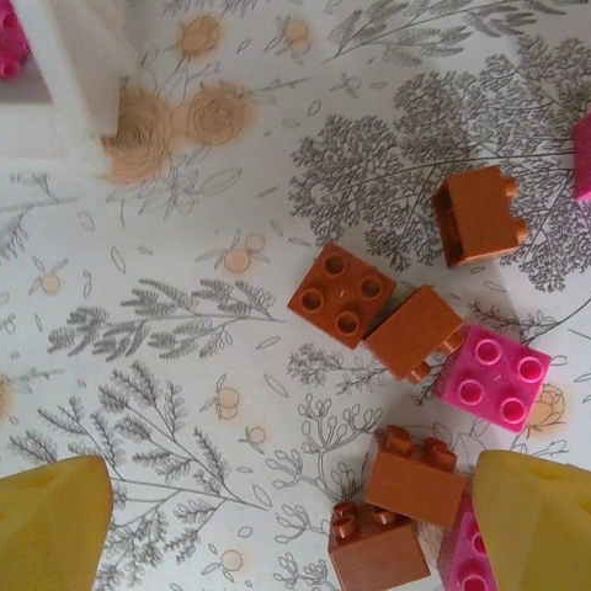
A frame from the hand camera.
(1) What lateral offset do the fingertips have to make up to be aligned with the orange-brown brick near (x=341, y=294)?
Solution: right by 2.1 cm
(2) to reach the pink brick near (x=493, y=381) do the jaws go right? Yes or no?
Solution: yes
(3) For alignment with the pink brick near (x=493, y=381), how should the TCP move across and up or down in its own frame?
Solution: right by 7.7 cm and down by 3.3 cm
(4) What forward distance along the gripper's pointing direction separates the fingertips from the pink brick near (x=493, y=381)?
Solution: around 7.9 cm
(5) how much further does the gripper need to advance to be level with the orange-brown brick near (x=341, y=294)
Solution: around 10.0 cm
